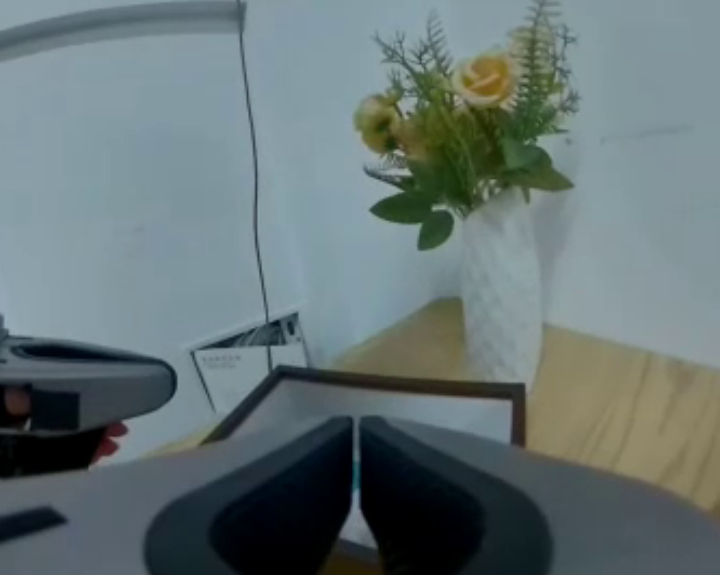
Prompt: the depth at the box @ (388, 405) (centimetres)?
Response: It's about 22.9 cm away.

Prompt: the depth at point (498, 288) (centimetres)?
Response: It's about 25.0 cm away.

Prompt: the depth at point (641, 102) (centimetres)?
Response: It's about 21.9 cm away.

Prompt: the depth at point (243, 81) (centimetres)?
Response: It's about 67.7 cm away.

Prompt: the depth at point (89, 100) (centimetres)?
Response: It's about 50.0 cm away.

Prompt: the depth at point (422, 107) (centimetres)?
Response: It's about 20.5 cm away.

